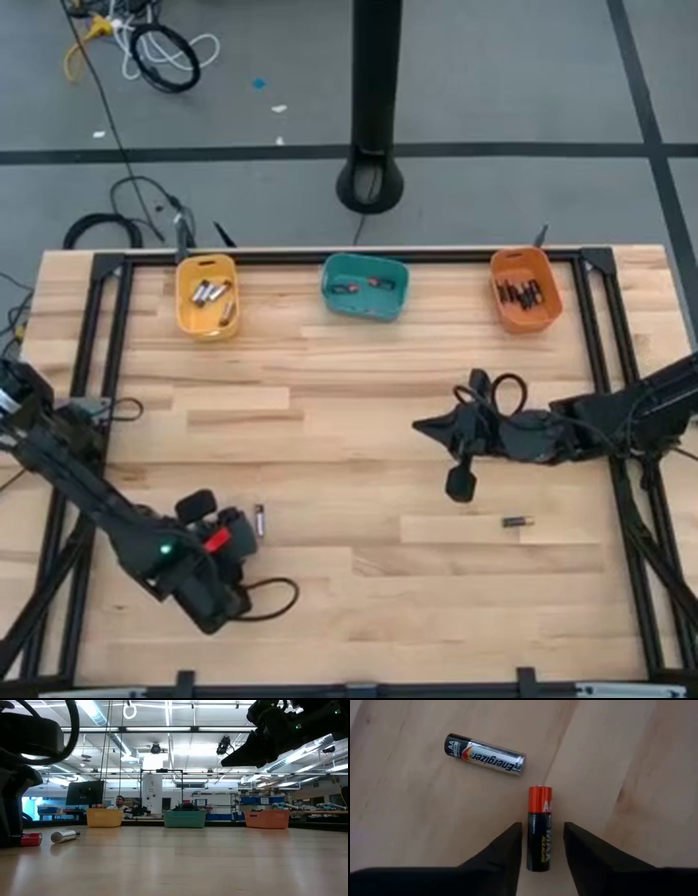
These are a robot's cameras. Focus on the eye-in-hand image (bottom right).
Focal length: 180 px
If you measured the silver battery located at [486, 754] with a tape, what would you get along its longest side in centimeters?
About 4.9 cm
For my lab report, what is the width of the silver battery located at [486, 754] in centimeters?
About 1.3 cm
